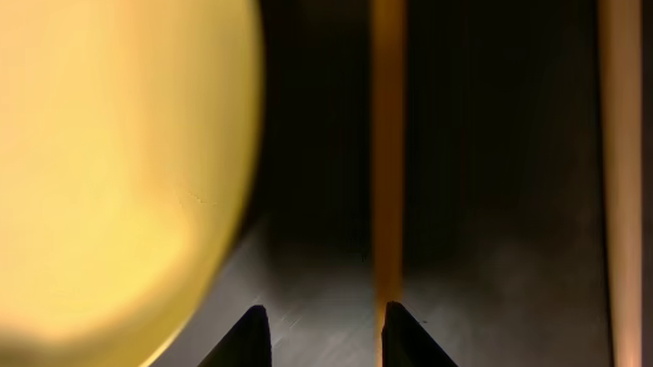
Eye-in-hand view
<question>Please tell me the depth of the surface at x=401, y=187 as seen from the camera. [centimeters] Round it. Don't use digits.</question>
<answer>ten centimetres</answer>
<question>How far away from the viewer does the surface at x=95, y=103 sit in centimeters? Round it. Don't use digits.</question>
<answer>eleven centimetres</answer>
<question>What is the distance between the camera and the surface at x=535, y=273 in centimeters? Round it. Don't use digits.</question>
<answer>ten centimetres</answer>
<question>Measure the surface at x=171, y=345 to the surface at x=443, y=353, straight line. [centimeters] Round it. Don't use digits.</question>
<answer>eight centimetres</answer>
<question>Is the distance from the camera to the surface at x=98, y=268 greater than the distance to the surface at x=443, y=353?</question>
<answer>yes</answer>
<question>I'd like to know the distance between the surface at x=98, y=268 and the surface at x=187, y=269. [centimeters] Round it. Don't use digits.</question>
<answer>three centimetres</answer>
